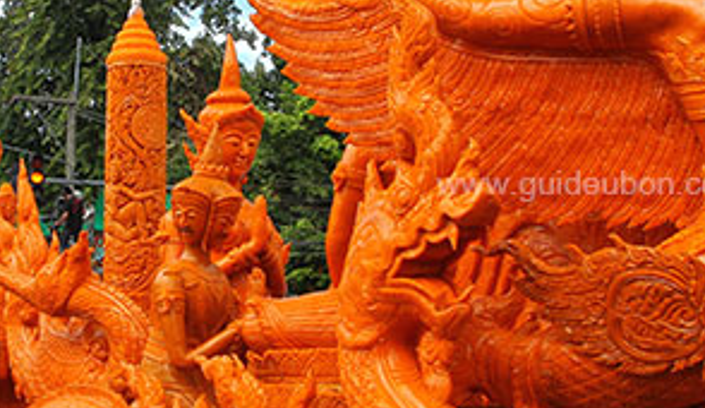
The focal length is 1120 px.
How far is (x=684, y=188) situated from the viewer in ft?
10.7

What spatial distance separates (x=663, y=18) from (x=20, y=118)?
16364 mm

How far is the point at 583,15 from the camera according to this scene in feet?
10.3

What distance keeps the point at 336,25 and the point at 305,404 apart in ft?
4.84

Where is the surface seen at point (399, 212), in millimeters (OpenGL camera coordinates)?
(125, -23, -3123)

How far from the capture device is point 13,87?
17.9m

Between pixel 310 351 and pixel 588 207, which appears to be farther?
pixel 310 351

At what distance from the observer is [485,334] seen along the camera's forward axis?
3.12m

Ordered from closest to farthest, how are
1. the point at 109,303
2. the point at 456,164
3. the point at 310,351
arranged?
the point at 456,164 < the point at 310,351 < the point at 109,303

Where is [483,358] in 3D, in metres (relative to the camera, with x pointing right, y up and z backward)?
(0.35, -0.42, -3.12)

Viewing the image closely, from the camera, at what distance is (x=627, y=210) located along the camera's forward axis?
3.35m

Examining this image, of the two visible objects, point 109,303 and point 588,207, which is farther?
point 109,303

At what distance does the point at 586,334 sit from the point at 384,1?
5.29 feet

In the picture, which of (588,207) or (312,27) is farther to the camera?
(312,27)

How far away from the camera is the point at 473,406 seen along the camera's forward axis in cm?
326

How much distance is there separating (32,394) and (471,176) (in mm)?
3623

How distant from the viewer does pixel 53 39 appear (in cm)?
1747

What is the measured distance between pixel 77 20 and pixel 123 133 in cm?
1257

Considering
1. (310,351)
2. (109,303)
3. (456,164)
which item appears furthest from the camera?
(109,303)

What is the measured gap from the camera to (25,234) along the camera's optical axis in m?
6.02

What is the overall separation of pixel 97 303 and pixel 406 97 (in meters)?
2.83

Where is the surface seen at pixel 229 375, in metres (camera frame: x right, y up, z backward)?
(-0.43, -0.60, -3.90)

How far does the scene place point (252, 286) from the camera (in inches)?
199
